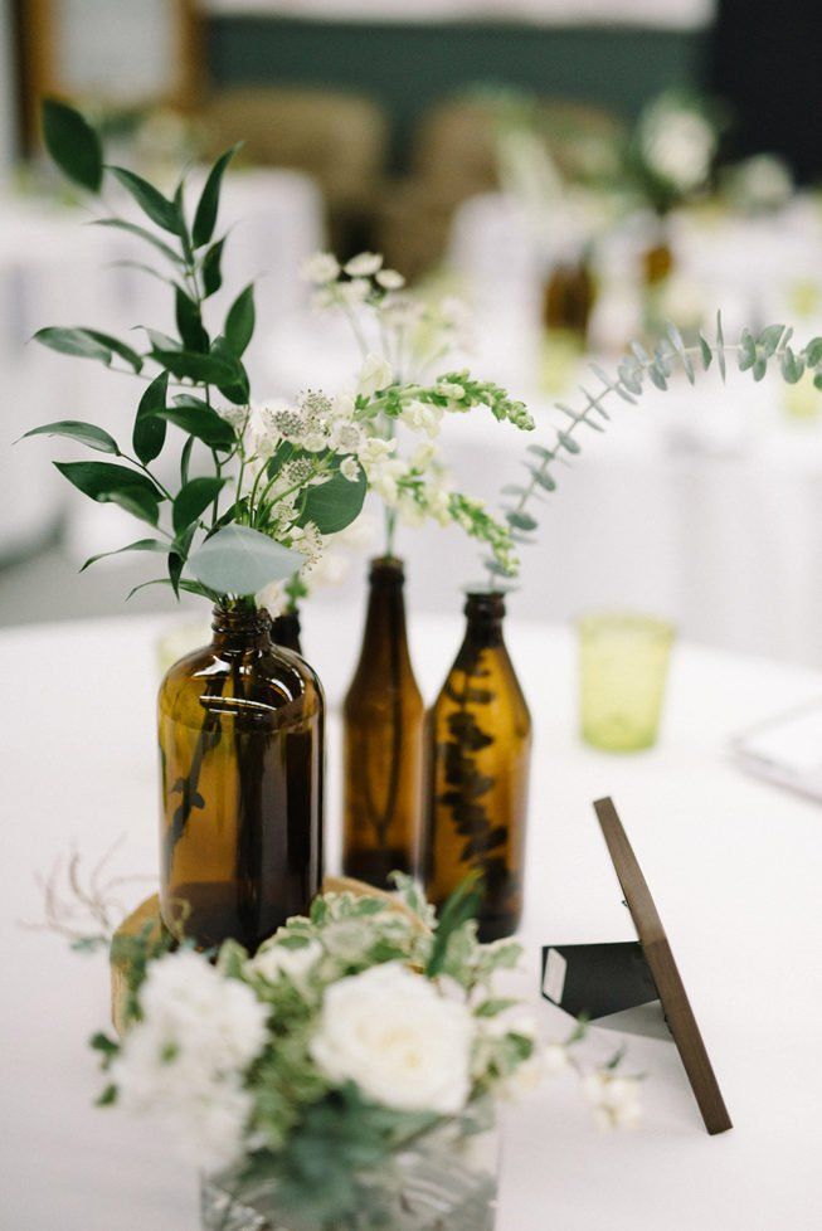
### Are the camera and the green glass votive holder seen at (622, 679) separated by more than 1 m?
yes

### which one is more distant the floral arrangement in vase seen at (247, 528) or the white rose bouquet
The more distant is the floral arrangement in vase.

### Please compute the straight-line distance between the point at (451, 769) and the floral arrangement in vase seen at (247, 528).
About 0.31 m.

### Distance, the amber glass apothecary bottle seen at (478, 774) to the eucalyptus sprig seen at (635, 388)?
Estimated: 0.28 m.

### Depth of the eucalyptus sprig from the viewer?
Around 1.12 m.

### Depth order question: does the point at (660, 748) come after the point at (451, 769) going away from the camera?
yes

